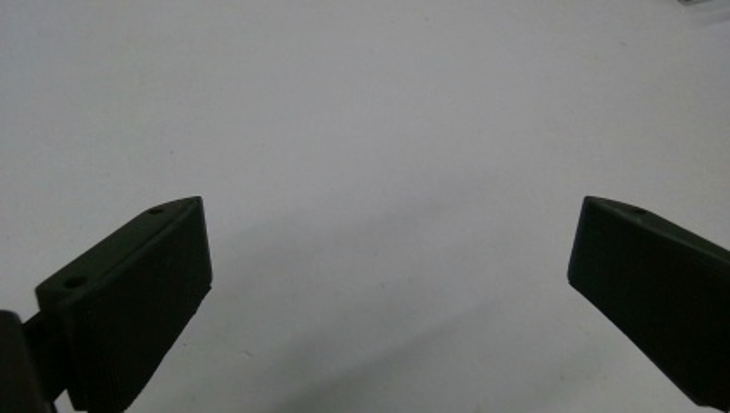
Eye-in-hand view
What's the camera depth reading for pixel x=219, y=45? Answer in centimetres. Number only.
20.6
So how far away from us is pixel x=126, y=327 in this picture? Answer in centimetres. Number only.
6.2
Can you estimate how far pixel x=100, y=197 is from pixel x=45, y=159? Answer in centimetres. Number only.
3.3
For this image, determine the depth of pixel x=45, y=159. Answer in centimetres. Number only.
15.7
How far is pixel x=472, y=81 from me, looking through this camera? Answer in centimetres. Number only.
21.0
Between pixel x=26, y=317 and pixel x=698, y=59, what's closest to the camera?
pixel x=26, y=317
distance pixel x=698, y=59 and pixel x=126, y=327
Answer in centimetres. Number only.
34.2
